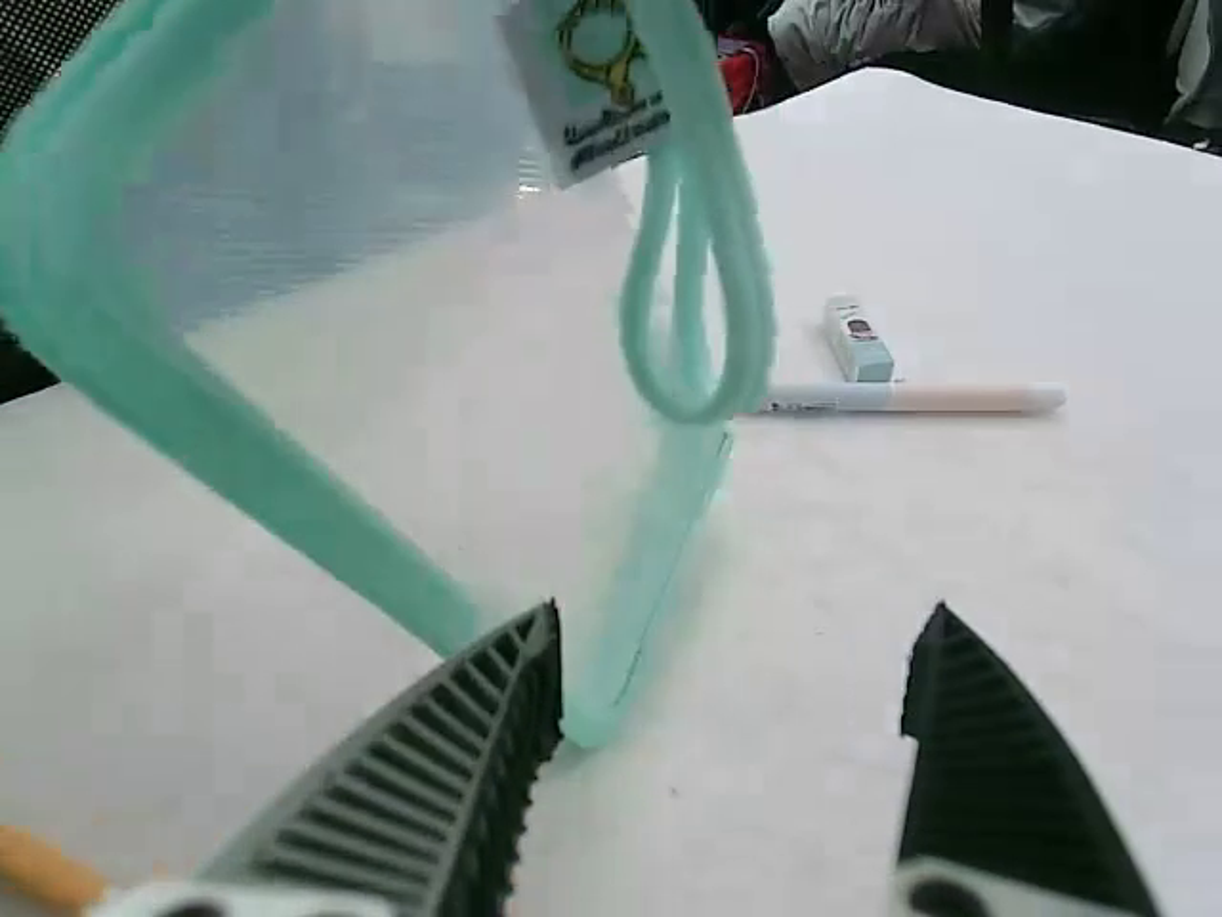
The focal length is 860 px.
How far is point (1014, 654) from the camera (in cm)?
27.9
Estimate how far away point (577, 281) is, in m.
0.482
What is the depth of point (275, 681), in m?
0.290
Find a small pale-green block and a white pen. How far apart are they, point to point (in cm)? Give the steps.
Small pale-green block: pixel (860, 342), depth ≈ 39.6 cm
White pen: pixel (907, 400), depth ≈ 37.4 cm
Difference in the image plane ≈ 3.1 cm
Depth difference = 39.6 − 37.4 = 2.2 cm
Straight-line distance = √(difference in the image plane² + depth difference²) = √(3.1² + 2.2²) = 3.8 cm
